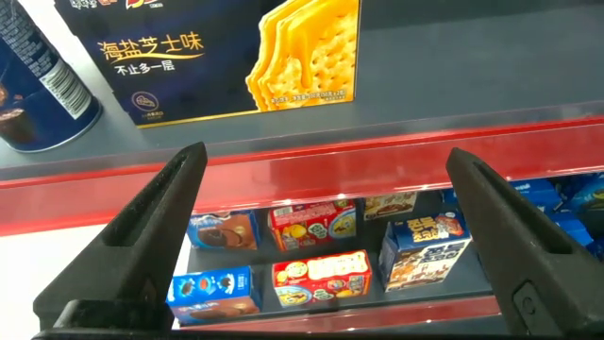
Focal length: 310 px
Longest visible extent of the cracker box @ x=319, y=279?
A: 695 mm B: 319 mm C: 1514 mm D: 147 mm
D
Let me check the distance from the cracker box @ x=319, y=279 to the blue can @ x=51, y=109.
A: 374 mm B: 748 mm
A
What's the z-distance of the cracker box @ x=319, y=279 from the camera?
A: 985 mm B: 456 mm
B
